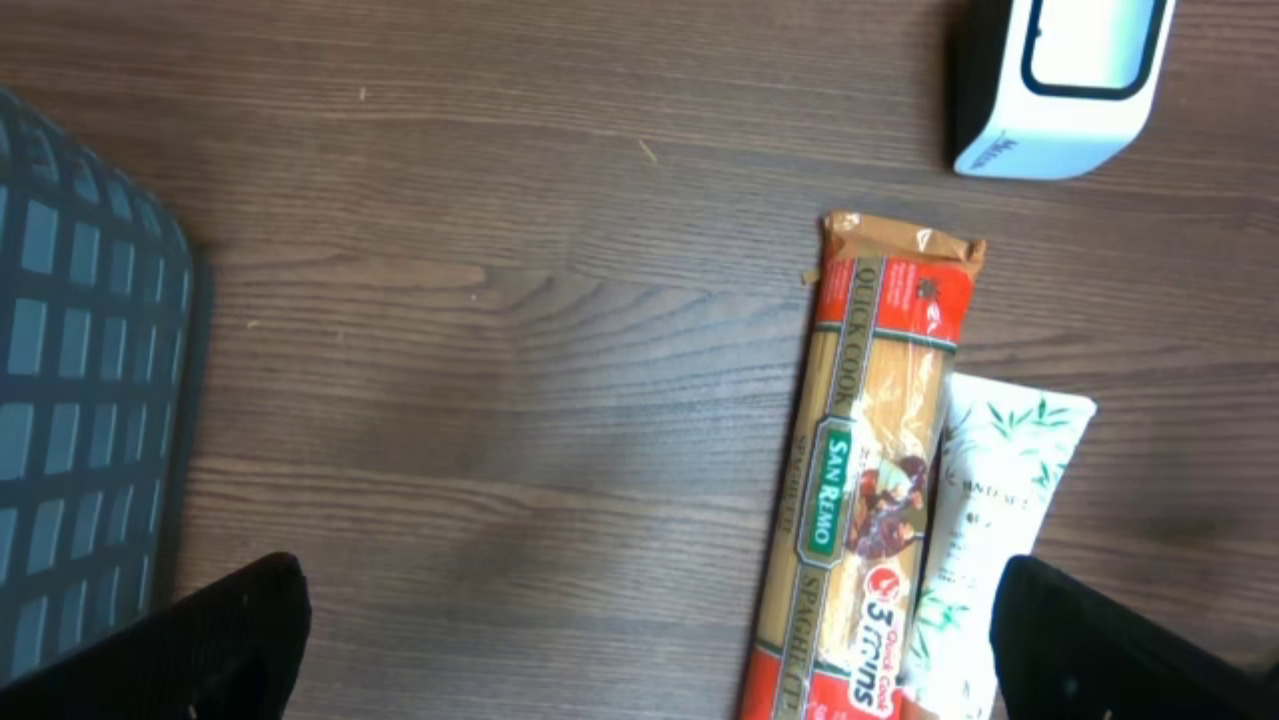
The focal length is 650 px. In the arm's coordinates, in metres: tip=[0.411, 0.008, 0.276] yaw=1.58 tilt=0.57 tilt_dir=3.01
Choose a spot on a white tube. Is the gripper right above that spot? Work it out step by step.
White tube: pixel (1014, 427)
Going straight down, the gripper lands at: (596, 471)
Offset right in the image ~ 0.231 m
Offset up in the image ~ 0.028 m
Image right, in the arm's axes = (cos(yaw), sin(yaw)) = (cos(1.58), sin(1.58)) = (-0.009, 1.000)
Image up, in the arm's axes = (-sin(yaw), cos(yaw)) = (-1.000, -0.009)
Move = offset right * image right + offset up * image up = 0.231 * (-0.009, 1.000) + 0.028 * (-1.000, -0.009) = (-0.030, 0.231) m
Target = tip + move = (0.411, 0.008) + (-0.030, 0.231) = (0.381, 0.239) m
Distance to move = sqrt((-0.030)**2 + 0.231**2) = 0.233 m
Lined up (within 0.02 m)? 0.233 >= 0.02, so no
